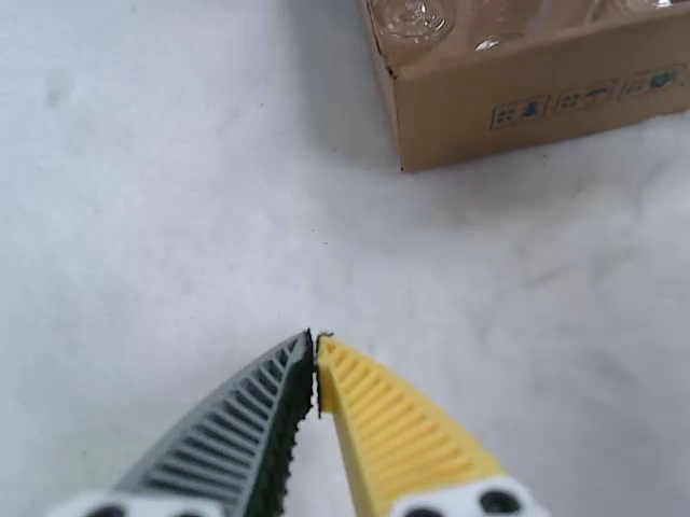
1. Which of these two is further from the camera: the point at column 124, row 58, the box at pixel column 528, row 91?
point at column 124, row 58
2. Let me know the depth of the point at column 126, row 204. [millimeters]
216
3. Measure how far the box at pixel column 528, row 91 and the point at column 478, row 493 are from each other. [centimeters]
13.1
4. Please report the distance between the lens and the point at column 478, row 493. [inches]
3.0
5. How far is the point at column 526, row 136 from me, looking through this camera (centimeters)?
18.4
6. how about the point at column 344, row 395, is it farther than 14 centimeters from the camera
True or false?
false
